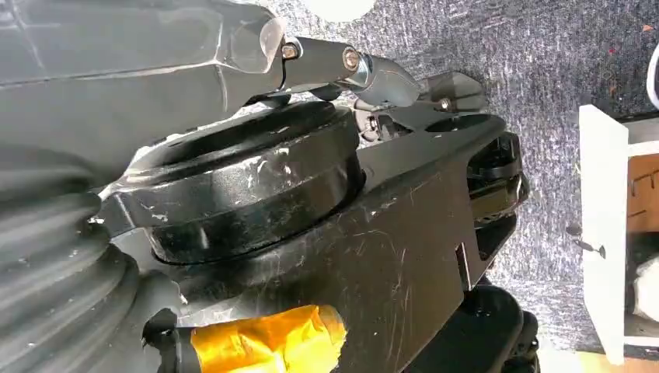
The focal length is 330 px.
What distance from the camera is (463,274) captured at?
0.140 metres

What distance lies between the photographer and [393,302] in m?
0.115

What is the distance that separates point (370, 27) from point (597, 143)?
0.245 m

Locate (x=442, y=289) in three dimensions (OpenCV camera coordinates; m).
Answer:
(0.042, 0.040, 0.131)

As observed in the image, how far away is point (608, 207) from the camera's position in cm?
28.5

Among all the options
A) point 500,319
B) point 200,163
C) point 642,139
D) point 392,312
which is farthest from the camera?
point 642,139

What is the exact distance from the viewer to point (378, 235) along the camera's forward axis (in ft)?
0.358

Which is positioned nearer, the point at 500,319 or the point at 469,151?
the point at 469,151

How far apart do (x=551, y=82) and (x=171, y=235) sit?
1.160ft

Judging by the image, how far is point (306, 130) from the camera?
0.096 meters

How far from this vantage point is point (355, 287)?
0.105 m

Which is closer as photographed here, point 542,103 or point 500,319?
point 500,319

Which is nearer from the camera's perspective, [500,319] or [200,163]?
[200,163]

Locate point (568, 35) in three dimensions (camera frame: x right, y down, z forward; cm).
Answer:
(20.9, -13.8, 29.5)

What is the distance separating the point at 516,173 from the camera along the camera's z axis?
15.8 cm

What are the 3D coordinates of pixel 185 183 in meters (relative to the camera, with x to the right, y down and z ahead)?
(-0.040, -0.001, 0.087)

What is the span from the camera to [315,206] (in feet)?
0.327

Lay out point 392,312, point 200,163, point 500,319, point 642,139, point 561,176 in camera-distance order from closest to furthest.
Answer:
point 200,163 < point 392,312 < point 500,319 < point 642,139 < point 561,176

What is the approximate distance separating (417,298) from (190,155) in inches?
3.60

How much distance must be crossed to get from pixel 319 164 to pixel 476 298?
0.174m

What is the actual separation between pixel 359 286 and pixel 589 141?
310 millimetres

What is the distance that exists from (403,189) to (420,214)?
13 mm

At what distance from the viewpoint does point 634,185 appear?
0.311 metres
